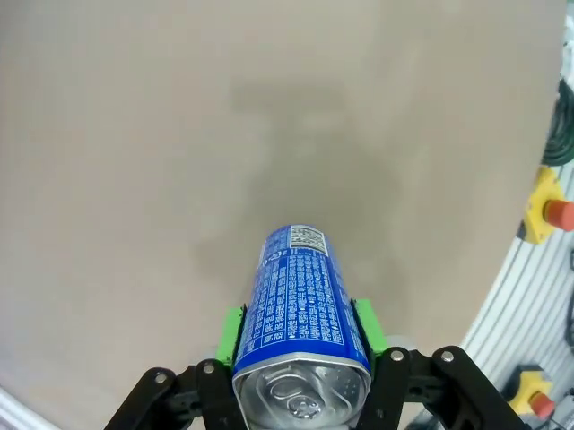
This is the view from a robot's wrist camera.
What distance is the surface at (504,252) from the camera at?
[A] 0.124 m [B] 0.060 m [C] 0.254 m
Answer: C
What is the distance between the camera and the can near (300,304)?
[A] 0.118 m [B] 0.253 m [C] 0.055 m [D] 0.026 m
Answer: A
Estimate how far the can near (300,304) lies from the surface at (234,337) in the physical scene.
[A] 0.015 m [B] 0.030 m
Answer: B
What is the depth separation between the surface at (425,47) and the surface at (157,365), the farther of the two?
[A] 0.046 m [B] 0.023 m
Answer: A
whether the surface at (541,130) is farther from the viewer than the surface at (234,337)
[A] No [B] Yes
Answer: B
